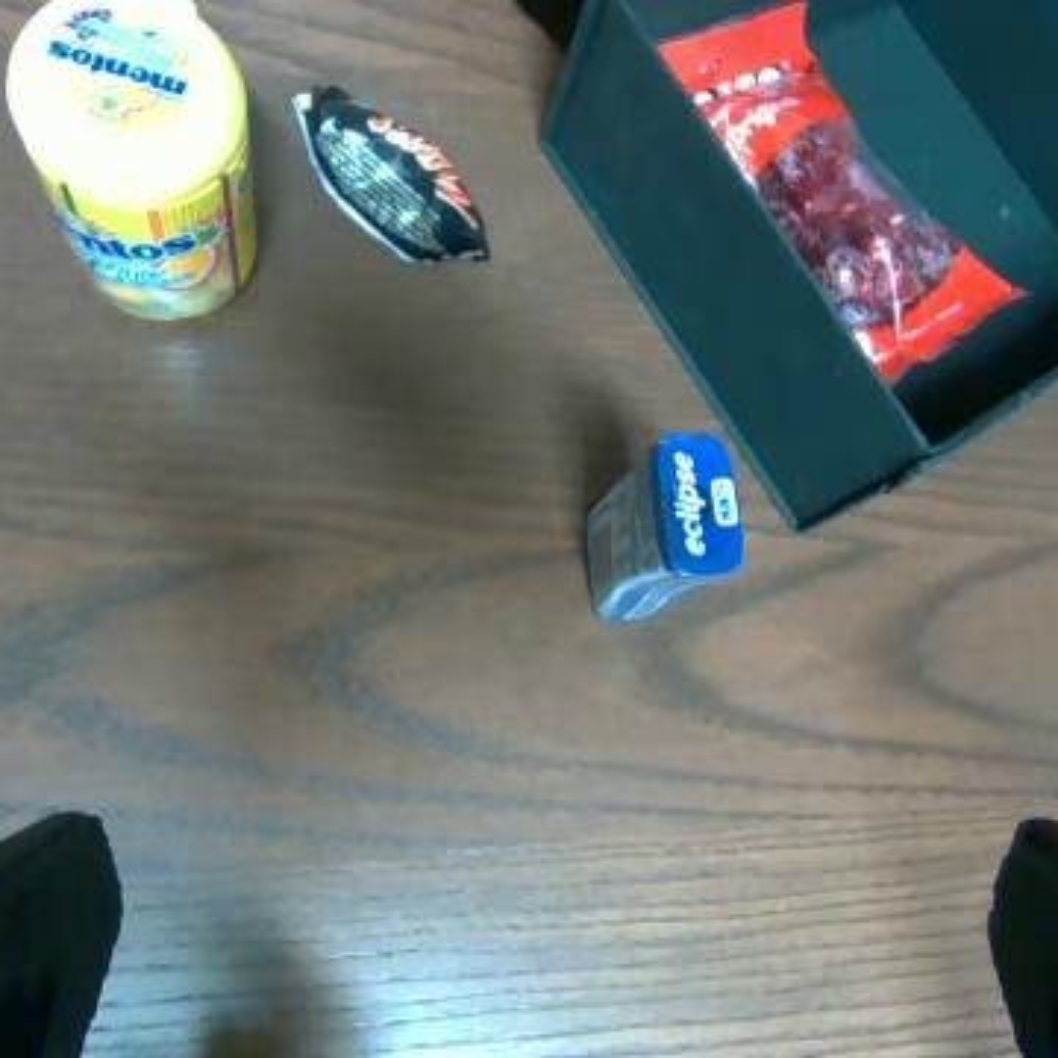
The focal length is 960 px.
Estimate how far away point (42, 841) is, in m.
0.09
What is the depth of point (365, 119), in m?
0.33
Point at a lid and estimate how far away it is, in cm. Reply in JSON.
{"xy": [124, 89], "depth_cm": 23.2}
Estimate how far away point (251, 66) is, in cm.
34.4
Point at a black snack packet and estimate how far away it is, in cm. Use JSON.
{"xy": [386, 174], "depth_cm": 32.9}
